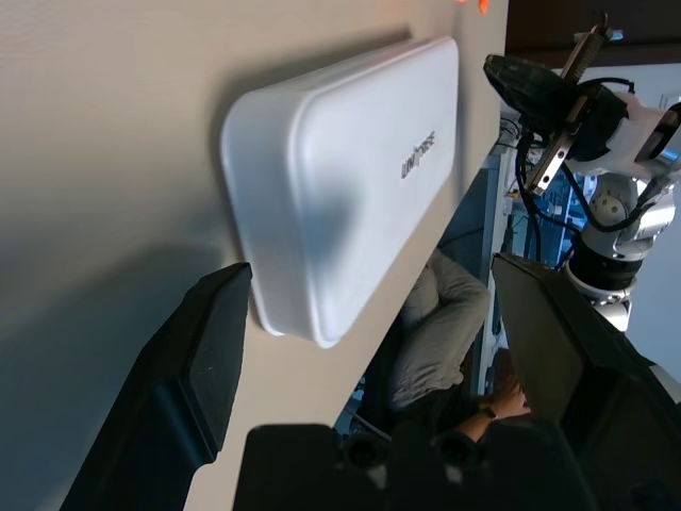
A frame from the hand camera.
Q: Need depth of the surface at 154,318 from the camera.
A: 11.6 cm
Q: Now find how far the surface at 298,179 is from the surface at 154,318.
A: 5.5 cm
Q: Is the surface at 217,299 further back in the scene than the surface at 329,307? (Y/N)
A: N
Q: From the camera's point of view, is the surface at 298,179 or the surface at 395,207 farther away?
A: the surface at 395,207
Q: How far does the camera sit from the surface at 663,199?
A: 36.0 cm
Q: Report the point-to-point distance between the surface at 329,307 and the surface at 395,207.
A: 5.8 cm
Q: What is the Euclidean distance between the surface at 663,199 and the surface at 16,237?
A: 44.2 cm
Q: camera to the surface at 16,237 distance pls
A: 8.1 cm
